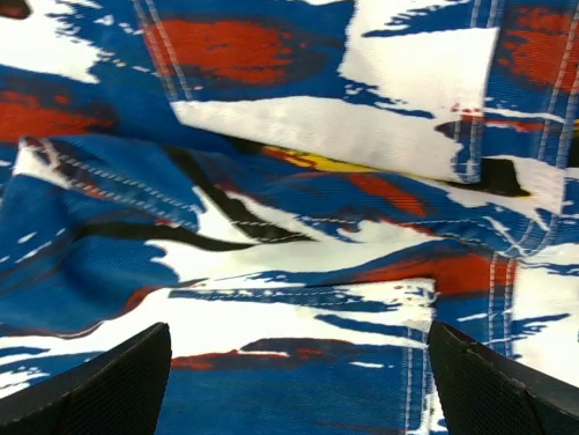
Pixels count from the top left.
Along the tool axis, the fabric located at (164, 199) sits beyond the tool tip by 6.0 centimeters.
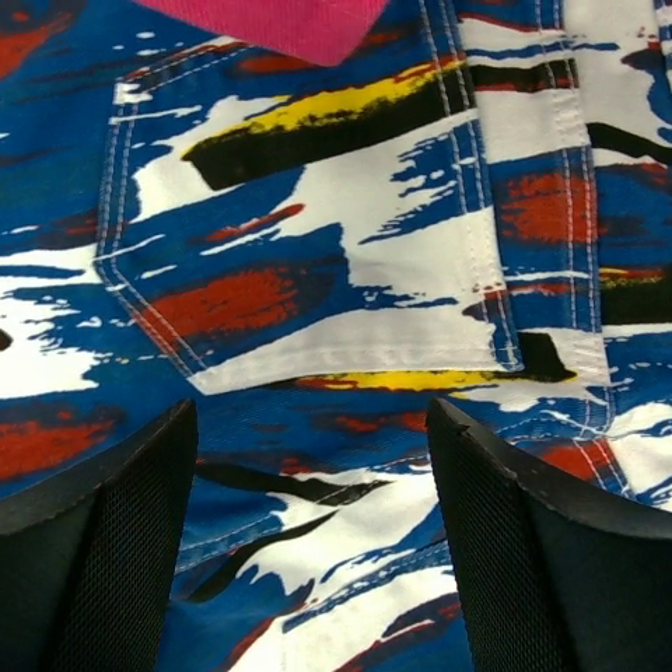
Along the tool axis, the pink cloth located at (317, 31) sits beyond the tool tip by 6.8 centimeters.
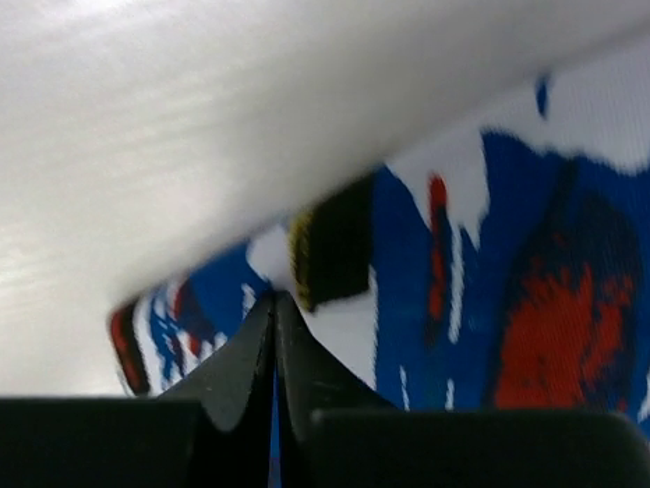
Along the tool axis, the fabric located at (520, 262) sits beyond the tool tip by 0.8 centimeters.
